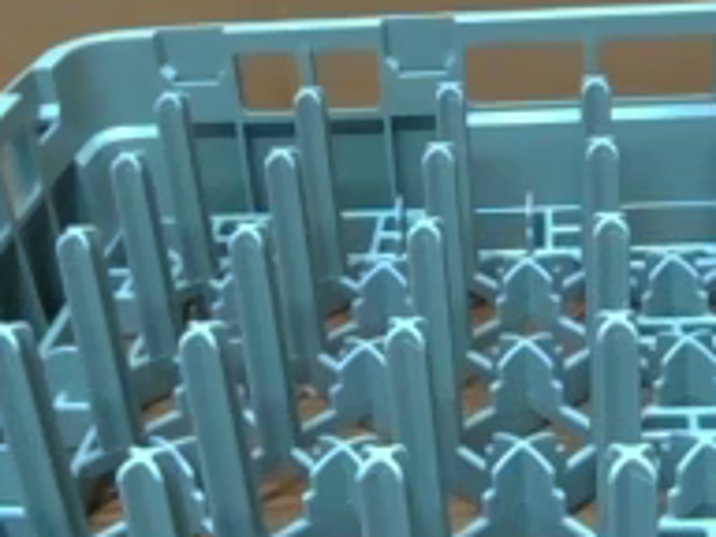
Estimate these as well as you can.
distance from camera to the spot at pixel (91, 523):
39.8 cm
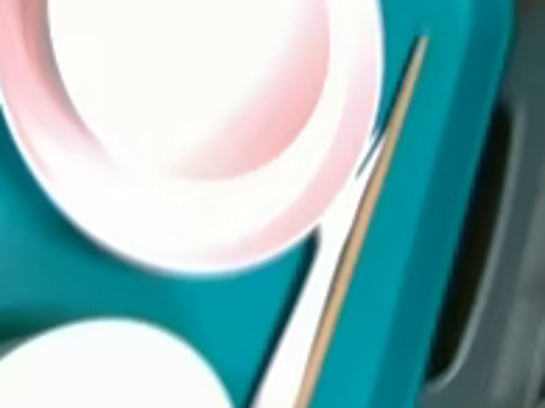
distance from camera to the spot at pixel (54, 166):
31.5 cm
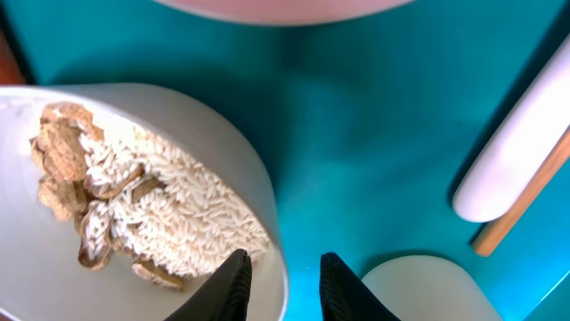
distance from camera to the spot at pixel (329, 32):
9.2 cm
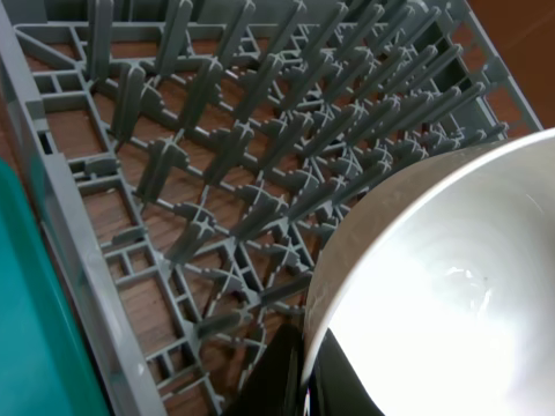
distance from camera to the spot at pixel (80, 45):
30.0 cm
